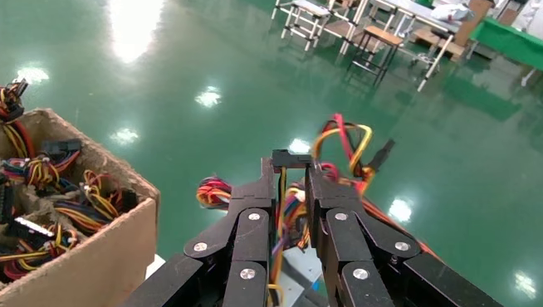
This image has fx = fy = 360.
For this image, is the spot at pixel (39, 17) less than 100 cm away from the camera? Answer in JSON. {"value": false}
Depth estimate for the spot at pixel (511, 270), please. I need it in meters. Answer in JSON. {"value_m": 2.053}
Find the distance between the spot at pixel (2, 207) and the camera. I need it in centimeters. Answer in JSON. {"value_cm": 43.2}
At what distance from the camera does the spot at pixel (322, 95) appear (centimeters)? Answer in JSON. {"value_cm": 337.0}
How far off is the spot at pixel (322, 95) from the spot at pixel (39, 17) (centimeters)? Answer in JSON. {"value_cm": 244.7}
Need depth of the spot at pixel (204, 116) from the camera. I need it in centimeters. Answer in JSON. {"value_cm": 252.1}
